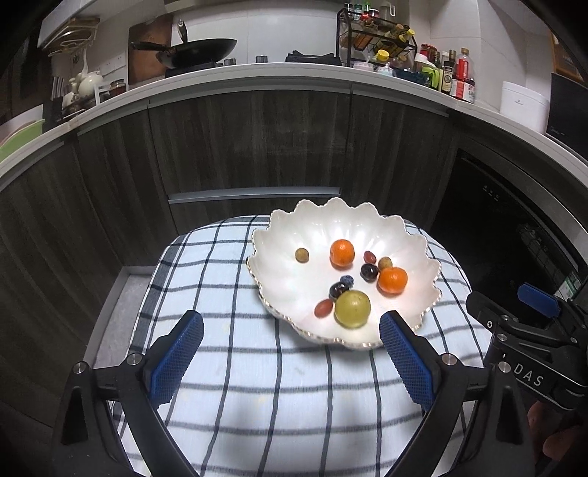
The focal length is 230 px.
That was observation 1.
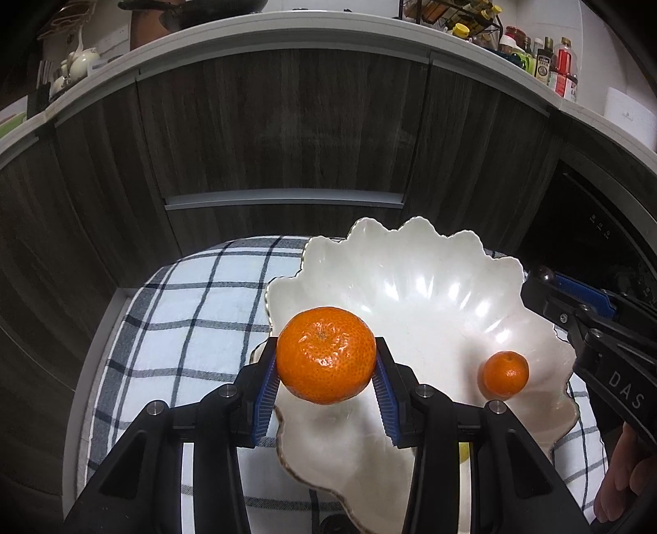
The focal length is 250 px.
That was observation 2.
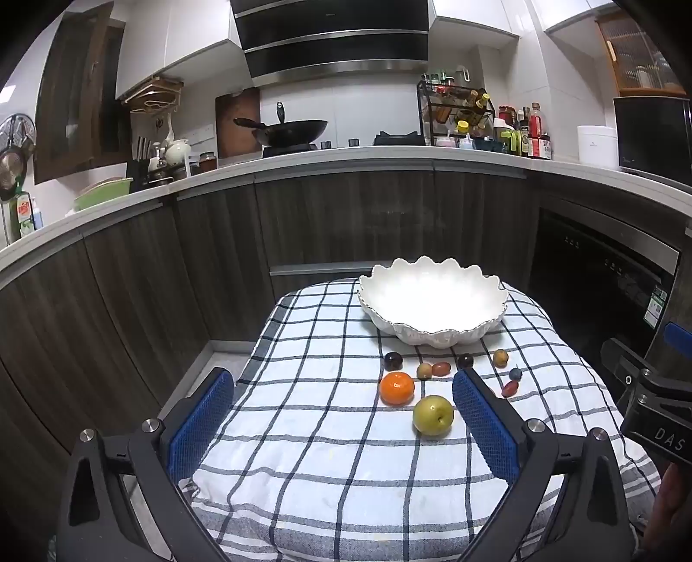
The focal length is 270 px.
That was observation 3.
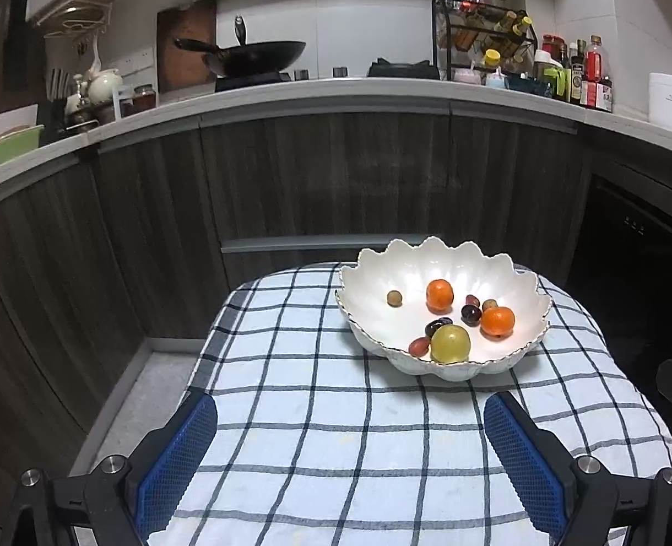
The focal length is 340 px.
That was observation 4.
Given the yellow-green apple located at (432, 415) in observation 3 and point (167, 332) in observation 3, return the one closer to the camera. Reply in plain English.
the yellow-green apple located at (432, 415) in observation 3
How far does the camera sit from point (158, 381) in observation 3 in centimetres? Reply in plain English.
74.6 cm.
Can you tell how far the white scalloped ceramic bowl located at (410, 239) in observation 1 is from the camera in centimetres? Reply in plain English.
About 35.0 cm.
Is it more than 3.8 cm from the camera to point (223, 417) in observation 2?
Yes.
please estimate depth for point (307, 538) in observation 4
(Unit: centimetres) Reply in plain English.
That's 20.9 cm.
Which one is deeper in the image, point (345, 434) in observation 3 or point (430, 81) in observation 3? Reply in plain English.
point (430, 81) in observation 3
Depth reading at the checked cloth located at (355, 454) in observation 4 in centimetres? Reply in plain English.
It's 28.6 cm away.
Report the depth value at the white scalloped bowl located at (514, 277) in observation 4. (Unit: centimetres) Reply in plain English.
Its depth is about 45.2 cm.
